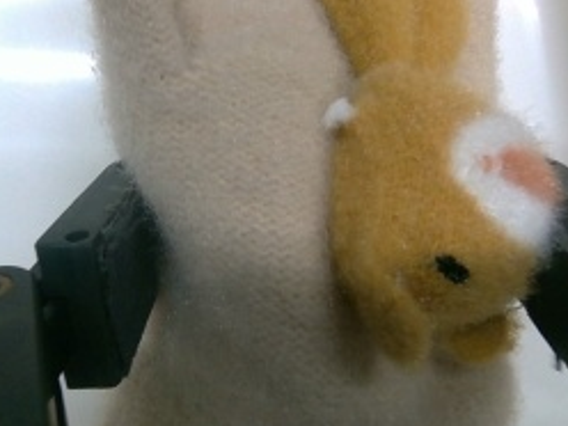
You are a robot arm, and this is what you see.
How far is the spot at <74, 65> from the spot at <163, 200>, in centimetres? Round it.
7 centimetres
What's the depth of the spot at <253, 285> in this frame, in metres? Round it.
0.07 metres
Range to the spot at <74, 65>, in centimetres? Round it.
13 centimetres
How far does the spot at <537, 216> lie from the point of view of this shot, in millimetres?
71 millimetres
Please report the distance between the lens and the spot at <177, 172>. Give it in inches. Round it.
3 inches
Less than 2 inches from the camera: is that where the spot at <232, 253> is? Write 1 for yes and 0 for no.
0
